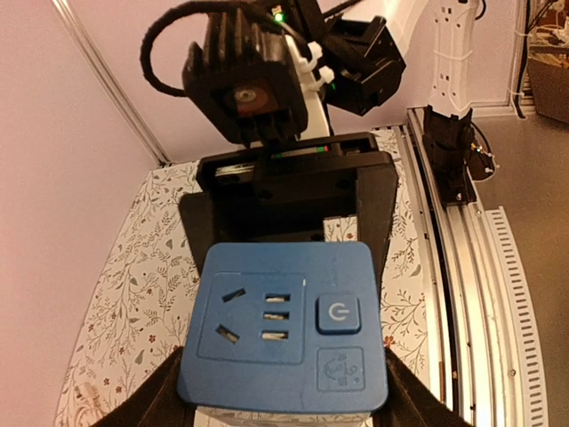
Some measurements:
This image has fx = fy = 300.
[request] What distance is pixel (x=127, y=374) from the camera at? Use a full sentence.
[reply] From the viewpoint of this photo, pixel (x=127, y=374) is 46.0 cm away.
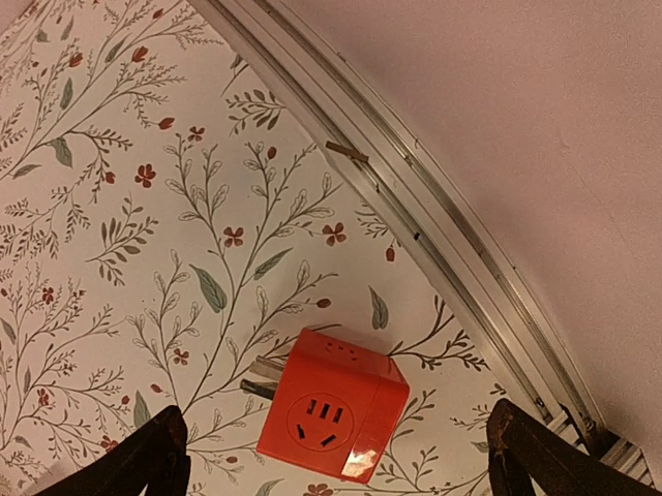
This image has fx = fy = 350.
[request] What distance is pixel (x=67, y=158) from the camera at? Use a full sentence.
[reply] From the viewpoint of this photo, pixel (x=67, y=158) is 21.7 cm away.
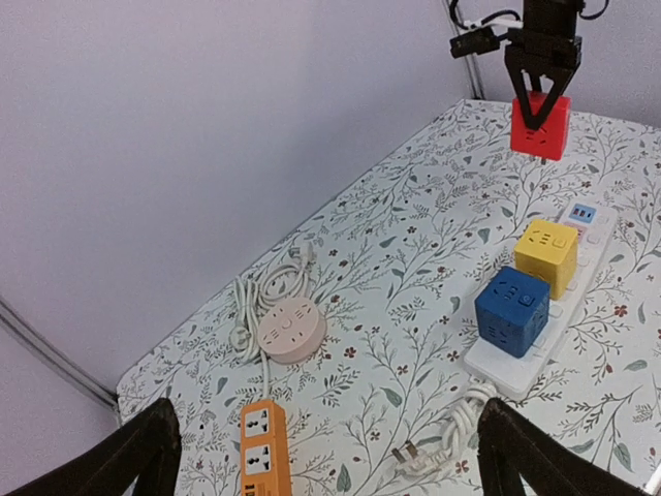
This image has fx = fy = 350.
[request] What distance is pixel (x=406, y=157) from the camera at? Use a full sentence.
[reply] From the viewpoint of this photo, pixel (x=406, y=157) is 75.6 cm away.
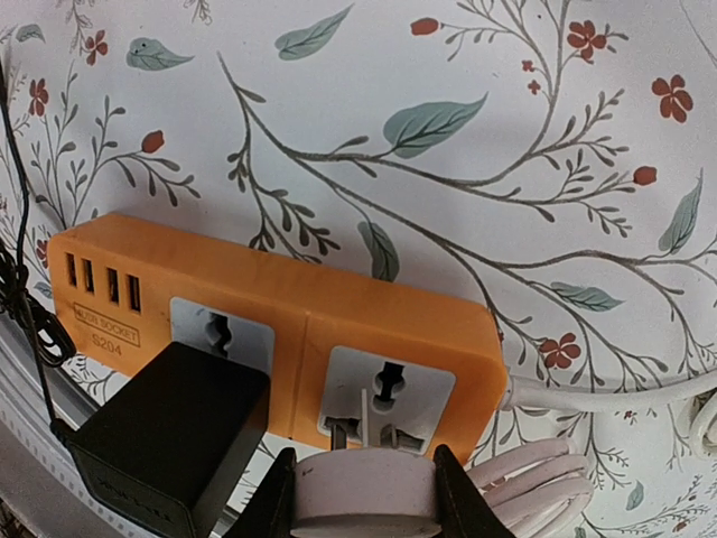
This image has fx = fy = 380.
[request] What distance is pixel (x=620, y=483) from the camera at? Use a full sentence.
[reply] From the viewpoint of this photo, pixel (x=620, y=483) is 13.5 cm away.
